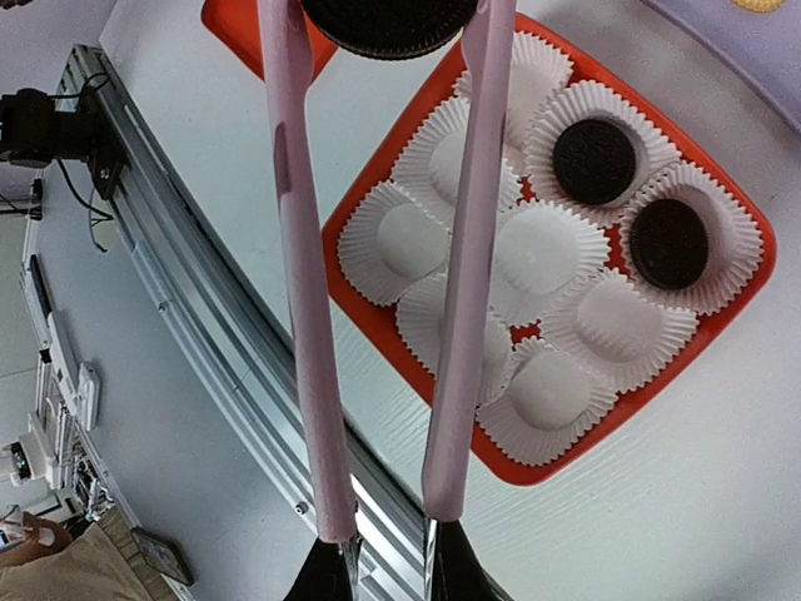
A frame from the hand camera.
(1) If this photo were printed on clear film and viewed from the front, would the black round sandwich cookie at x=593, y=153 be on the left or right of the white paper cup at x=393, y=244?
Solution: Right.
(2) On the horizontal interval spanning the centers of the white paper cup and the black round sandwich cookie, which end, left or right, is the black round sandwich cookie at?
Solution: Right.
